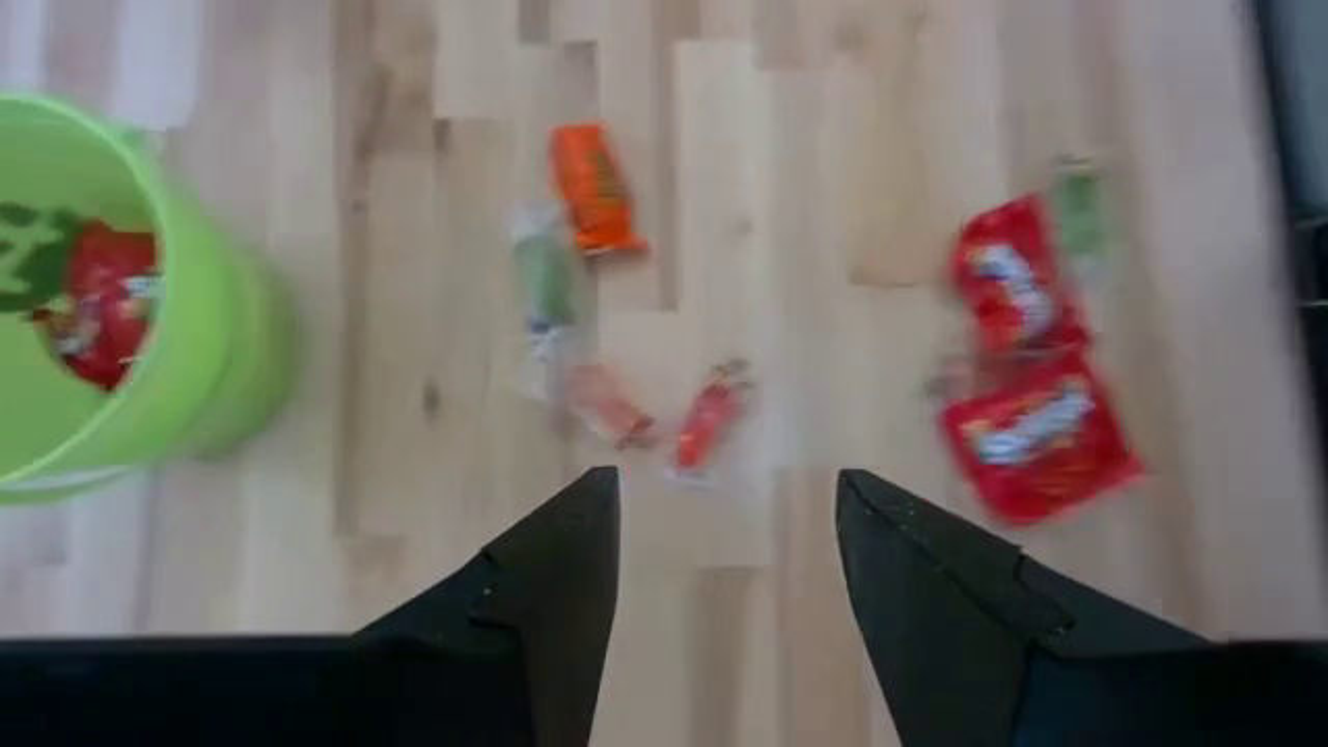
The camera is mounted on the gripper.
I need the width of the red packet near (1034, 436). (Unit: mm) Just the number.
80
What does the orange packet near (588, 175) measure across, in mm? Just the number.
32
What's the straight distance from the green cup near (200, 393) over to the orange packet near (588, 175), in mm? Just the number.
196
